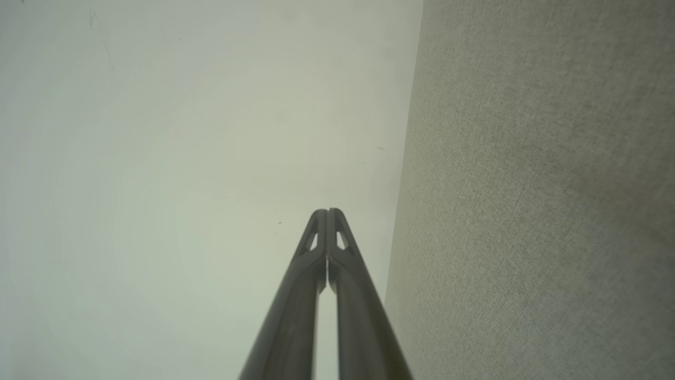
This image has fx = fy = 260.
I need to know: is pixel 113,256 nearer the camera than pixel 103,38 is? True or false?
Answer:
False
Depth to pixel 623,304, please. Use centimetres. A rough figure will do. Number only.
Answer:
11
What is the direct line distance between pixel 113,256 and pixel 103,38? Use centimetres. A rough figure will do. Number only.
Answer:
44
